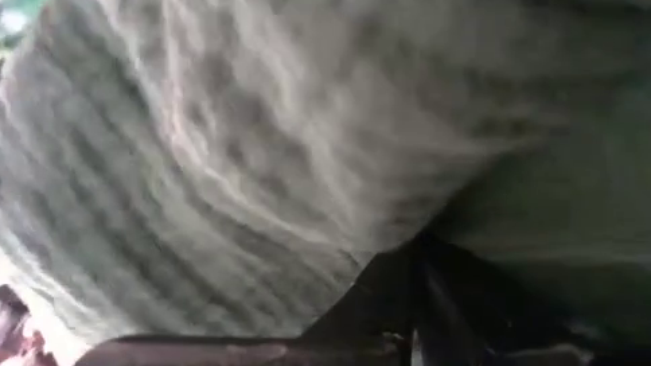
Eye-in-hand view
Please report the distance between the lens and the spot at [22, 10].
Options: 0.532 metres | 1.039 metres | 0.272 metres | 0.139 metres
0.272 metres
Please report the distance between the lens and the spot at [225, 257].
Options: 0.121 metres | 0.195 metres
0.121 metres
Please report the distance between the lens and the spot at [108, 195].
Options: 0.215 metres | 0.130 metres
0.130 metres
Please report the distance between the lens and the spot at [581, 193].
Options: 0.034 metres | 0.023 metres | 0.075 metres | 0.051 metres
0.075 metres
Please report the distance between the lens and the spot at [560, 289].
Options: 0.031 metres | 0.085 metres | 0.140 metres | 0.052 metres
0.085 metres
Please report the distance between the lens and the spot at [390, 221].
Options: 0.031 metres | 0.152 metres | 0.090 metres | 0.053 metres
0.090 metres
